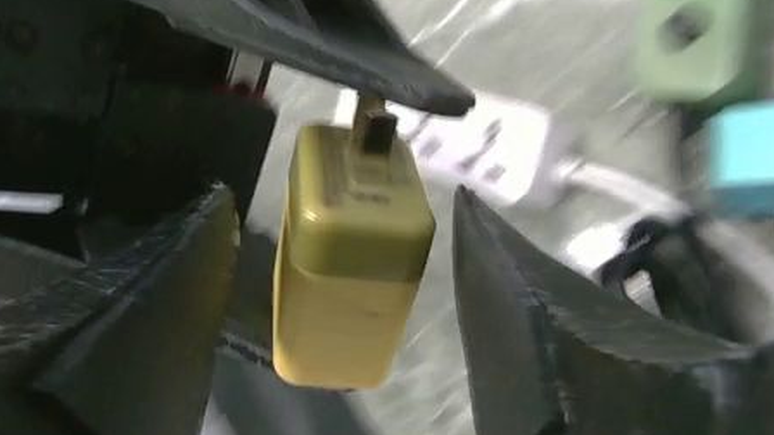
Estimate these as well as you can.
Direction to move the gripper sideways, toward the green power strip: right.
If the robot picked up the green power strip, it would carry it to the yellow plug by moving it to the left in the frame.
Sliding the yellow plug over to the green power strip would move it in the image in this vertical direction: up.
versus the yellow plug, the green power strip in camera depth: farther
